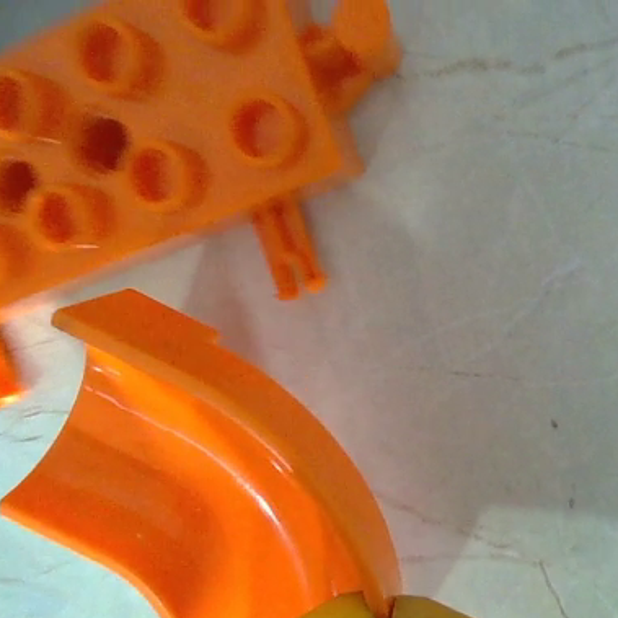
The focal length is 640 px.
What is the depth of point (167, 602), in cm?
9.8
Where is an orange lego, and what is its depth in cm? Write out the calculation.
Location: (189, 476)
Edge pixels: (122, 575), (287, 394)
Span in the image = √((287 − 122)² + (575 − 394)²) = 245 px
True span ≈ 3.7 cm
Depth = focal length × true span / span in the image = 640 × 3.7 / 245 = 9.7 cm
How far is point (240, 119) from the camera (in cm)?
8.3
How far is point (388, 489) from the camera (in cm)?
11.8
